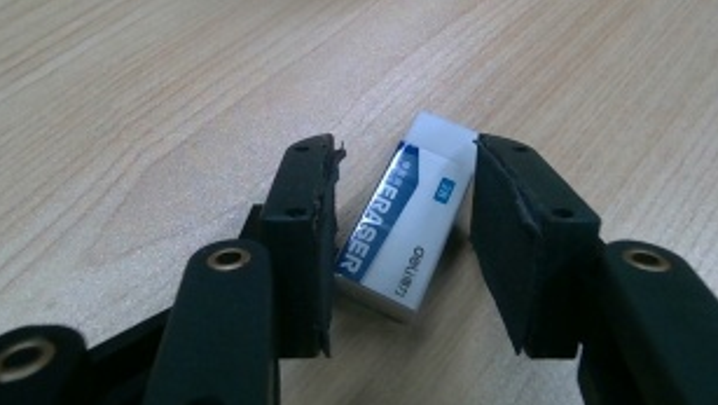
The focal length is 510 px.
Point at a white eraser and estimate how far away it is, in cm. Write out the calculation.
Pixel: (391, 249)
Edge pixels: (369, 304), (444, 120)
Size in the image = sqrt((444 - 369)^2 + (304 - 120)^2) = 199 px
Physical size ≈ 4.1 cm
Distance from the camera = focal length * physical size / size in the image = 510 * 4.1 / 199 = 10.5 cm
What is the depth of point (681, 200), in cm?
12.0
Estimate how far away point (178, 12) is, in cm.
14.4
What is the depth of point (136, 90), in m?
0.13
